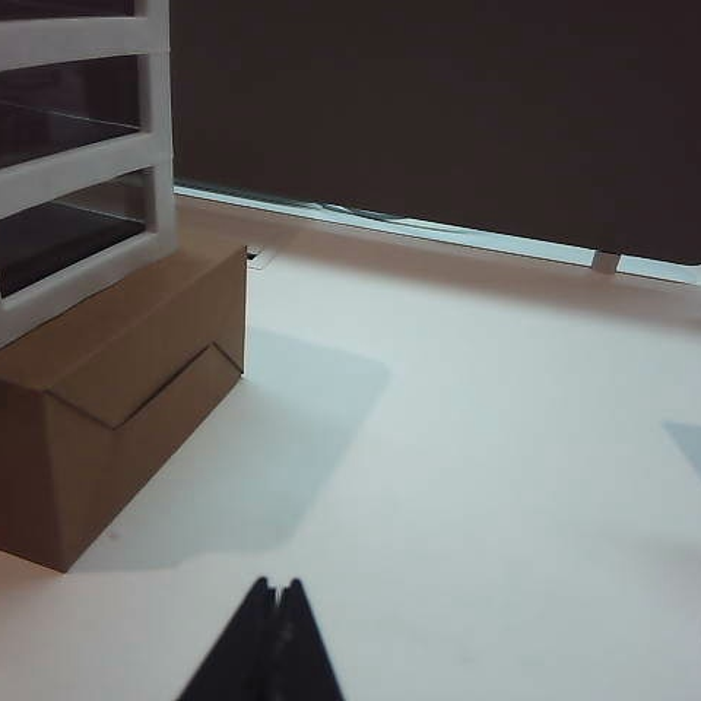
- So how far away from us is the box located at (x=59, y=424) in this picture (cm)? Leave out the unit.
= 24.8
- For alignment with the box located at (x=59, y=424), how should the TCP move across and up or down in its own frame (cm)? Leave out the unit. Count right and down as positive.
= [-10.0, 7.2]
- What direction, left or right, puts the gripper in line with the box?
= left
